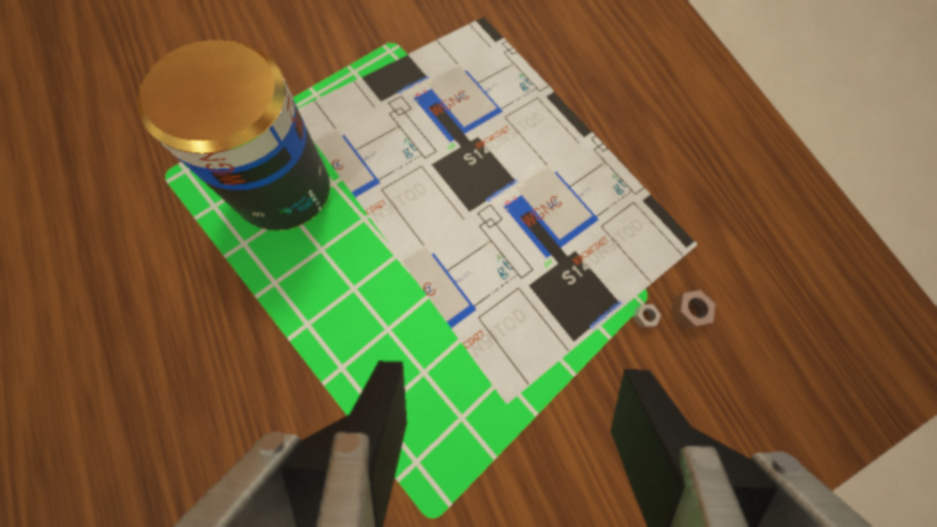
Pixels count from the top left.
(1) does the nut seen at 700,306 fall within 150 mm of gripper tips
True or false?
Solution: false
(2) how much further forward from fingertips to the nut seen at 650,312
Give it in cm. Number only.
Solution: 18.1
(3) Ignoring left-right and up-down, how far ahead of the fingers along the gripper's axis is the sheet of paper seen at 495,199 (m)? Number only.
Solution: 0.234
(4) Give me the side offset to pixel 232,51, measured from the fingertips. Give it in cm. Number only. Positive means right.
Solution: -14.8
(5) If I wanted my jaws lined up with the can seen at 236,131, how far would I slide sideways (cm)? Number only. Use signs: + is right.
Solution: -13.5
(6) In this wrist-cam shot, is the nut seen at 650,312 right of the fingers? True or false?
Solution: true
